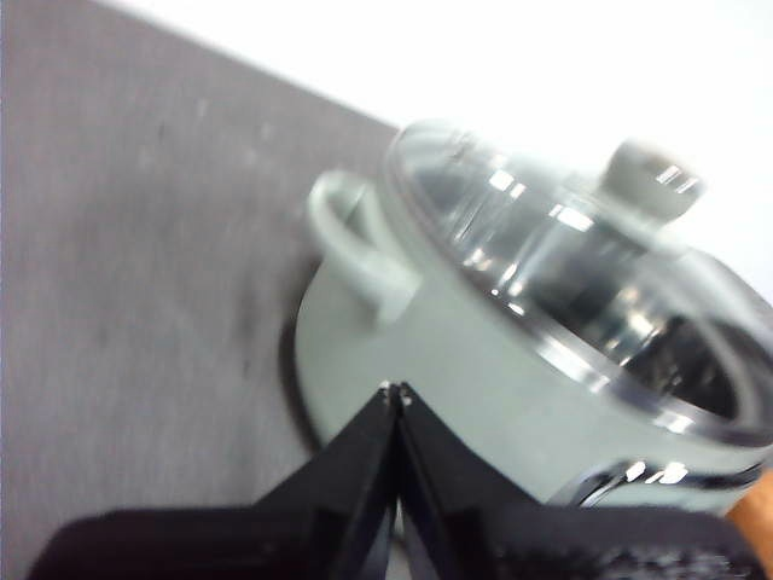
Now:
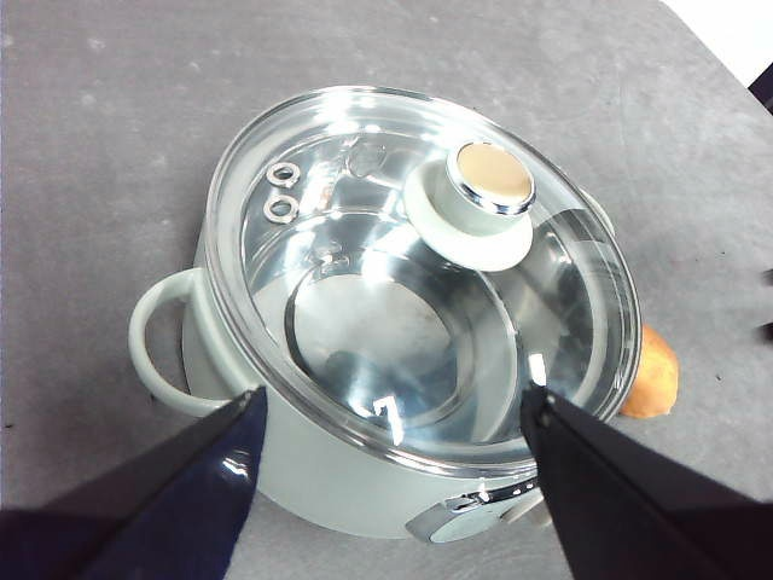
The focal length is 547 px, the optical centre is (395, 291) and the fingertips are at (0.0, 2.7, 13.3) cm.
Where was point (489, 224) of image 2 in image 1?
[661, 200]
